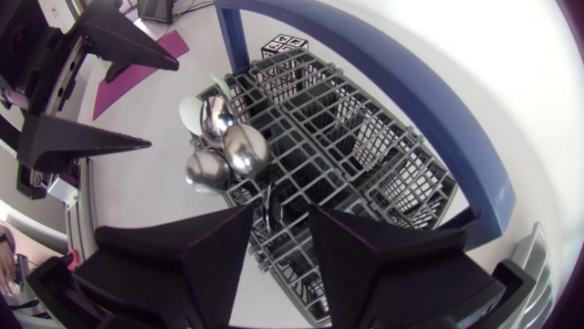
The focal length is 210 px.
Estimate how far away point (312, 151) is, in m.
0.15
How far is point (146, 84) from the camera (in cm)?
41.9
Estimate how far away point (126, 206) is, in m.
0.26
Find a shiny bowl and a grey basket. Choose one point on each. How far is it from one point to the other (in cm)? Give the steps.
Shiny bowl: at (207, 167), depth: about 11.5 cm
Grey basket: at (392, 169), depth: about 13.2 cm
Offset across the image: about 12.1 cm
Depth offset = 13.2 - 11.5 = 1.7 cm
Straight-line distance = sqrt(offset across the image^2 + depth offset^2) = sqrt(12.1^2 + 1.7^2) = 12.2 cm
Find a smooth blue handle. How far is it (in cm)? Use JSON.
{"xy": [422, 95], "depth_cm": 4.4}
